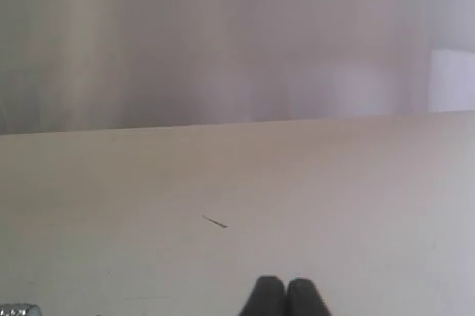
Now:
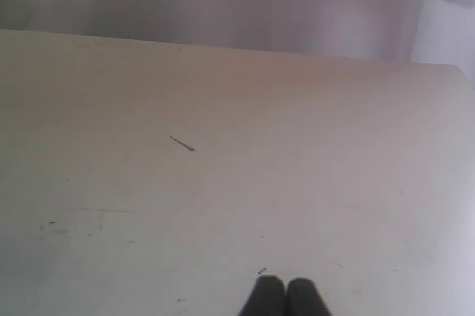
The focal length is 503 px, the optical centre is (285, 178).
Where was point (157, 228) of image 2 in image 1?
[196, 310]
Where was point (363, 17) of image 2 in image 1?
[375, 76]
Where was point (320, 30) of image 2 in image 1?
[336, 93]
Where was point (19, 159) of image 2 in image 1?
[65, 256]
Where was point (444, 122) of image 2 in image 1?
[468, 168]
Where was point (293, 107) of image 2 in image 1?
[316, 172]
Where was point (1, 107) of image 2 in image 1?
[46, 209]
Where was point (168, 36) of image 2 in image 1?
[193, 118]
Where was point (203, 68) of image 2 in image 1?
[227, 145]
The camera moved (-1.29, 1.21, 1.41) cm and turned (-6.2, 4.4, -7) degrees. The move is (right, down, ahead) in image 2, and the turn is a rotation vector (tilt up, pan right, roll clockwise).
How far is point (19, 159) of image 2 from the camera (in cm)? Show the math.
Same point in image 1: (65, 256)
Lens distortion: small
Corrected for the turn = (65, 256) rotated by (6.2, -4.4, 7) degrees = (15, 172)
Shift in y = 172 − 159 = 13 px
Pixels from centre = 172 − 178 = -6 px
Depth = (focal length × move down − pixels from centre × move ahead) ÷ shift = (503 × 1.21 − (-6) × 1.41) ÷ 13 = (608.63 − (-8.46)) ÷ 13 = 617.09 ÷ 13 = 47.5 cm
